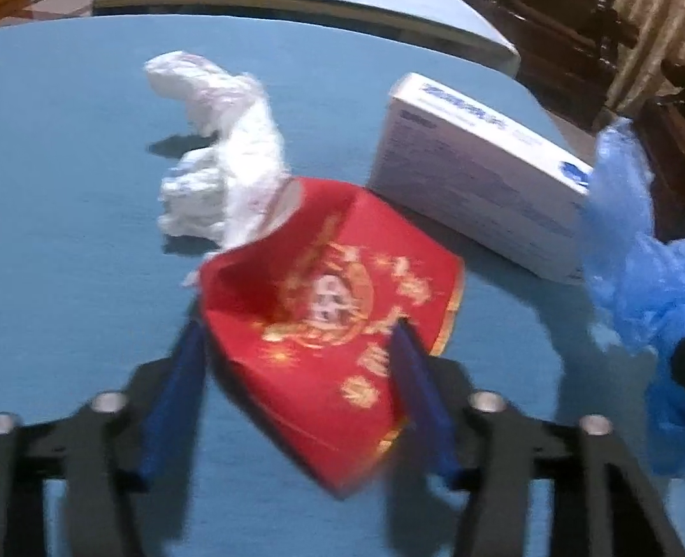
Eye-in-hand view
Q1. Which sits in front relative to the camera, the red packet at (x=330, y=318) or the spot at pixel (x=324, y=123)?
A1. The red packet at (x=330, y=318)

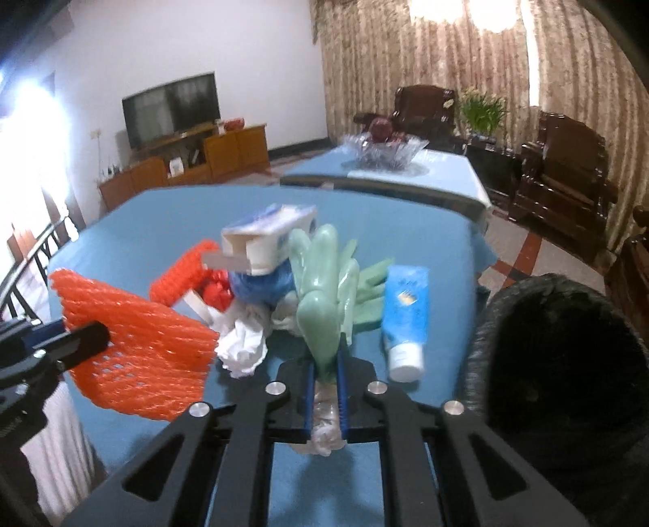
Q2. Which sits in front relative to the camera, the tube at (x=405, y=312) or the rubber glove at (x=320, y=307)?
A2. The rubber glove

